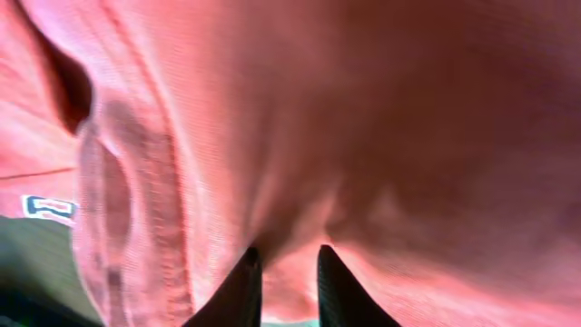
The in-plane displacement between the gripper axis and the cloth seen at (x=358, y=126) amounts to two centimetres right and four centimetres up.
